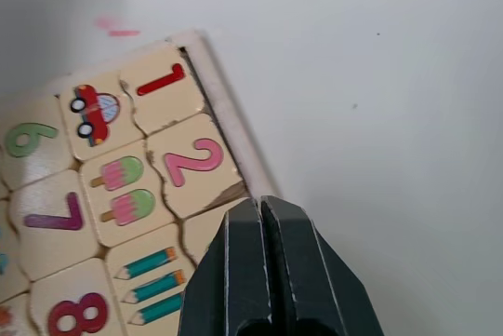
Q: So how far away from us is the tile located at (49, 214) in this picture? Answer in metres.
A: 0.131 m
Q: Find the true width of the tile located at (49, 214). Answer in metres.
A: 0.026 m
